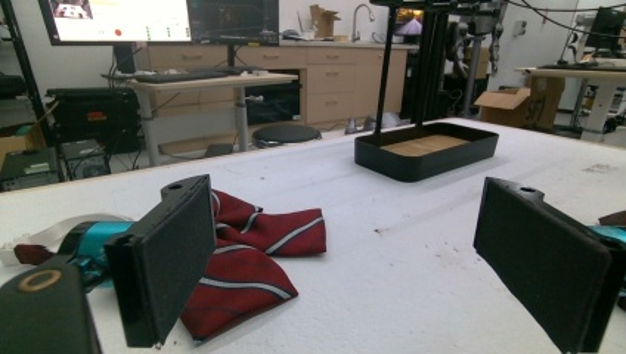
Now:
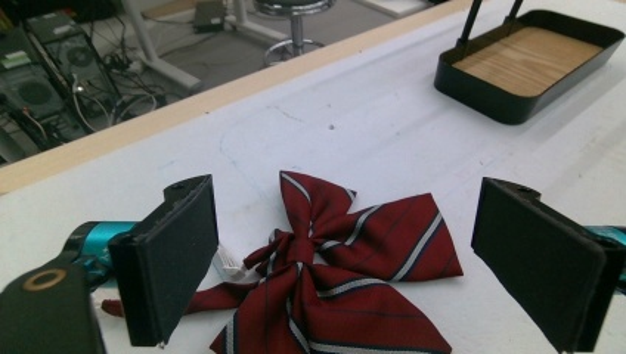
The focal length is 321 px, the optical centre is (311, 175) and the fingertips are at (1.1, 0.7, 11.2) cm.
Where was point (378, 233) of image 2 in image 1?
[263, 224]
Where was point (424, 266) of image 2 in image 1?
[294, 244]
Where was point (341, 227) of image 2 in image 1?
[238, 220]
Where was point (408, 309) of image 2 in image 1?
[266, 261]
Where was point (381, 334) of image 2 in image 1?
[239, 273]
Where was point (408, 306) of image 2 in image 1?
[267, 260]
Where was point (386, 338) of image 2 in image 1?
[242, 276]
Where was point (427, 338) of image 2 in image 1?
[276, 279]
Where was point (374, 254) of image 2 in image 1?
[256, 235]
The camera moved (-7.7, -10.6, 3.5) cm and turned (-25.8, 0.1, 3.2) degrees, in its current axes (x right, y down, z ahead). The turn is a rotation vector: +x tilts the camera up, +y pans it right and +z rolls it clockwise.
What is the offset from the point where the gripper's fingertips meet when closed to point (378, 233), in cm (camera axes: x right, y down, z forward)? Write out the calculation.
In image 1: (263, 224)
Lens distortion: small
Without the rotation = (263, 224) rotated by (25.8, -0.1, -3.2) degrees = (260, 79)
Parallax in y = 79 − 233 = -154 px
Pixels from centre = 79 − 175 = -96 px
Depth = (focal length × move down − pixels from centre × move ahead) / parallax = (321 × (-10.6) − (-96) × 3.5) / (-154) = (-3402.6 − (-336)) / (-154) = -3066.6 / (-154) = 19.9 cm
Right of the camera = (x − centre x) × depth / focal length = (378 − 311) × 19.9 / 321 = 4.2 cm
Down from the camera = (y − centre y) × depth / focal length = (233 − 175) × 19.9 / 321 = 3.6 cm
From the fingertips = (right, down, depth) − fingertips = (4.2, 3.6, 19.9) − (1.1, 0.7, 11.2) = (3.1, 2.9, 8.7) cm
Would closing now pinch that exact spot? no
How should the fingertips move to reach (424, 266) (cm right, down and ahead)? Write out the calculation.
In image 1: (294, 244)
Lens distortion: small
Without the rotation = (294, 244) rotated by (25.8, -0.1, -3.2) degrees = (293, 98)
Parallax in y = 98 − 266 = -168 px
Pixels from centre = 98 − 175 = -77 px
Depth = (focal length × move down − pixels from centre × move ahead) / parallax = (321 × (-10.6) − (-77) × 3.5) / (-168) = (-3402.6 − (-269.5)) / (-168) = -3133.1 / (-168) = 18.6 cm
Right of the camera = (x − centre x) × depth / focal length = (424 − 311) × 18.6 / 321 = 6.5 cm
Down from the camera = (y − centre y) × depth / focal length = (266 − 175) × 18.6 / 321 = 5.3 cm
From the fingertips = (right, down, depth) − fingertips = (6.5, 5.3, 18.6) − (1.1, 0.7, 11.2) = (5.4, 4.6, 7.4) cm
Would closing now pinch that exact spot? no
